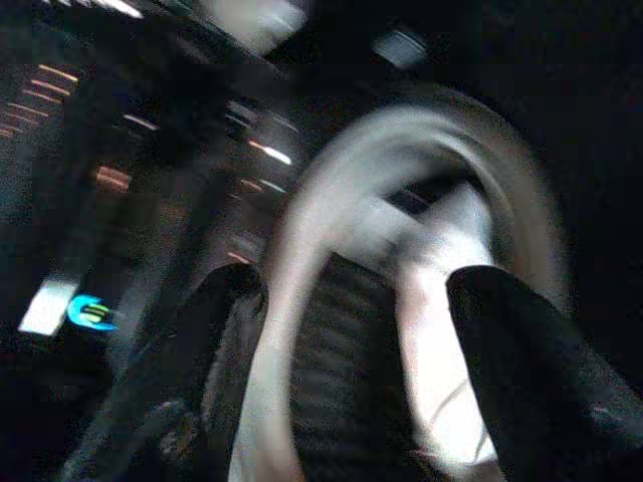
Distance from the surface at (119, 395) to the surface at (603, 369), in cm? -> 7.5
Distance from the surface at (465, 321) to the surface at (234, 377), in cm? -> 5.2
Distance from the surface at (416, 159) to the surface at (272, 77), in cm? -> 18.0
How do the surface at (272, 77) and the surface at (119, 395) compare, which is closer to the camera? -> surface at (119, 395)
